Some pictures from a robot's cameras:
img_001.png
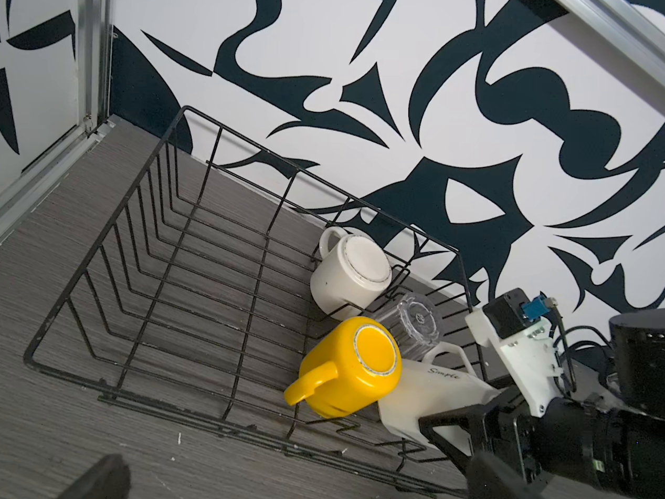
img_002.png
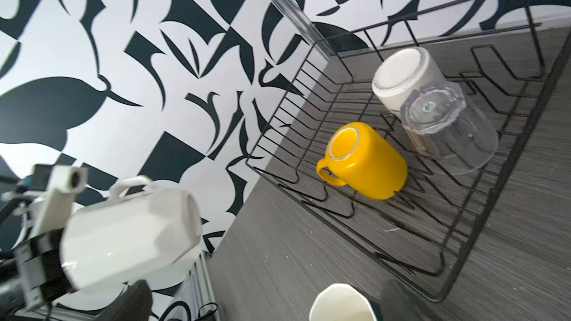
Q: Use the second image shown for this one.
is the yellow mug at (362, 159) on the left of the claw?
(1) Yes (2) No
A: (2) No
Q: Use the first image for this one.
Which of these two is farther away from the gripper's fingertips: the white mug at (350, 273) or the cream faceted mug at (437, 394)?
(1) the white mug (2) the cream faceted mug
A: (1) the white mug
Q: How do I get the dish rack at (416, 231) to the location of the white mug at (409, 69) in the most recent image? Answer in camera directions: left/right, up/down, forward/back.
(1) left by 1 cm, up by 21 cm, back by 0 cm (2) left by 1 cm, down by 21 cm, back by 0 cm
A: (1) left by 1 cm, up by 21 cm, back by 0 cm
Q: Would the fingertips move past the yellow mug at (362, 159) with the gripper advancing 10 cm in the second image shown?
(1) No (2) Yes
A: (1) No
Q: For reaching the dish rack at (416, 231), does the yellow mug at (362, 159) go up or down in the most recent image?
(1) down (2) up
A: (1) down
